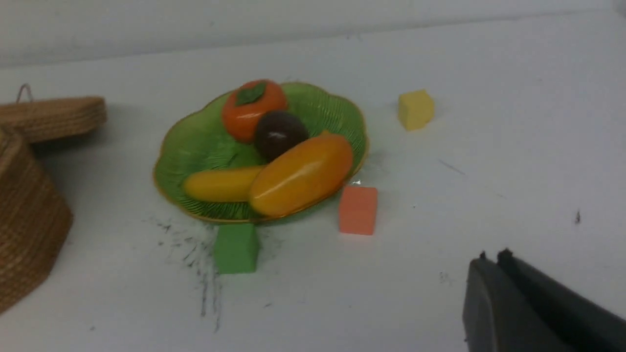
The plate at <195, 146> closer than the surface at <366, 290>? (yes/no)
no
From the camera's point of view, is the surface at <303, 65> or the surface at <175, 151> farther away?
the surface at <303, 65>
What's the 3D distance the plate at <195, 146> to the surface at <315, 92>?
0.166 m
